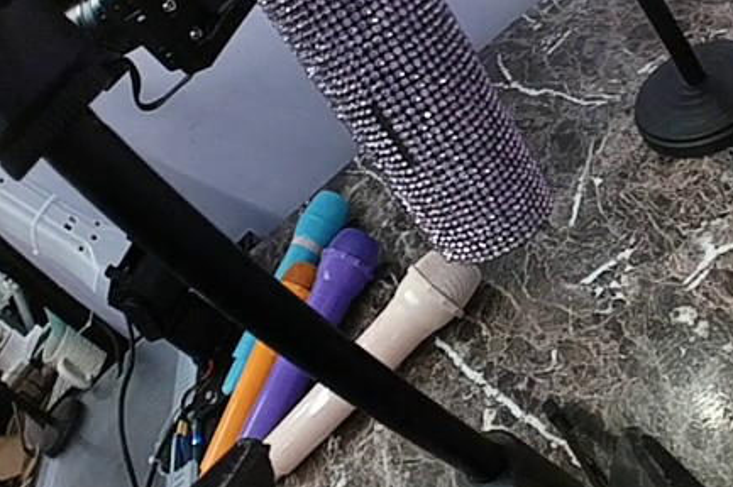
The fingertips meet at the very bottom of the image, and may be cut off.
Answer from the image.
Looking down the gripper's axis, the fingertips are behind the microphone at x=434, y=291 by 25 cm.
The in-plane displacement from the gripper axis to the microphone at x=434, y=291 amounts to 1 cm to the left and 15 cm down.
